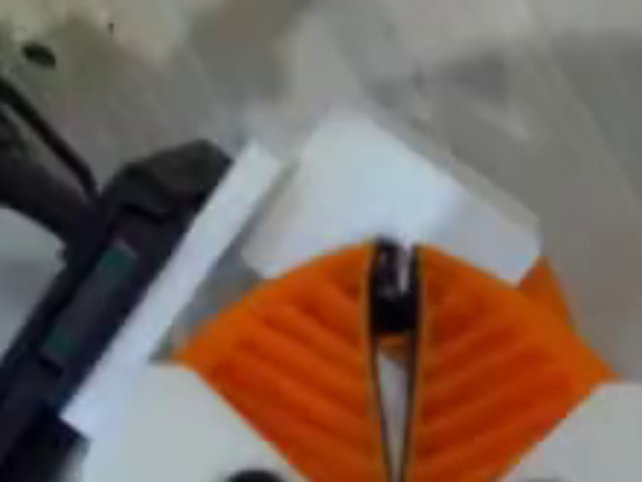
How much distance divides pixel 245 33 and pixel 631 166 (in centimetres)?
15.2

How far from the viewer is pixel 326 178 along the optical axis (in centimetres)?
21.0

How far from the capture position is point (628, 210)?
38.5 centimetres

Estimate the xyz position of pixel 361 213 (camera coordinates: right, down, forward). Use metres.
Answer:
(0.008, -0.005, 0.208)

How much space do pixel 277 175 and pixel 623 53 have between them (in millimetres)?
211

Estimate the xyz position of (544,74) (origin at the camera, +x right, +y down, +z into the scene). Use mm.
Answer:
(82, -61, 383)

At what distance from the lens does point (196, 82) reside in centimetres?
41.0

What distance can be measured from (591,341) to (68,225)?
0.759ft

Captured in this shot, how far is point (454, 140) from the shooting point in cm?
39.4

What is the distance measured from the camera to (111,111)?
0.42 meters

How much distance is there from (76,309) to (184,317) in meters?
0.02

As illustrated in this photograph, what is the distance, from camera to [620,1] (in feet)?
1.23

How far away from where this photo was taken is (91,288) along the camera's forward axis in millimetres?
214

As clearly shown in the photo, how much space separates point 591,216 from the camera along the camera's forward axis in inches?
15.26

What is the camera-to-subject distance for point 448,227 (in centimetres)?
20.6

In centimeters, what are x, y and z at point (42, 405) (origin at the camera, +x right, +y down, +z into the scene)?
(-5.7, 3.4, 22.1)

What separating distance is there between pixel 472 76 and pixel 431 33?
0.86 inches
